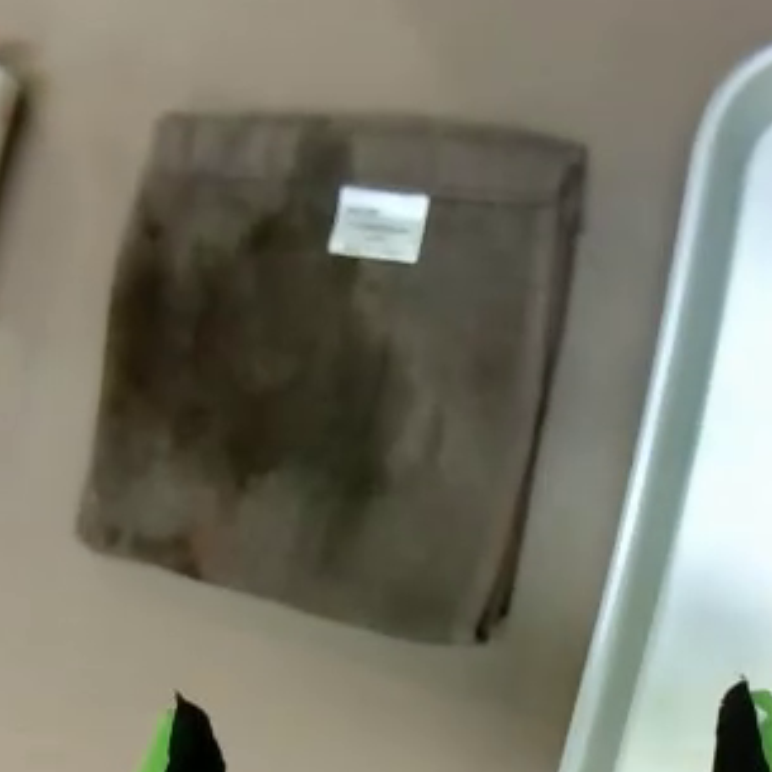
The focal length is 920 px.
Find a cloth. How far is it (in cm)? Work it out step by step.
Pixel: (332, 401)
Opposite edges: (280, 604), (376, 115)
Size in the image = √((376 − 280)² + (604 − 115)²) = 498 px
True size ≈ 17.2 cm
Depth = focal length × true size ÷ size in the image = 920 × 17.2 ÷ 498 = 31.8 cm
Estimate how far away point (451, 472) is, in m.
0.295
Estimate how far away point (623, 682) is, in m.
0.273
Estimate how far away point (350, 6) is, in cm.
31.7
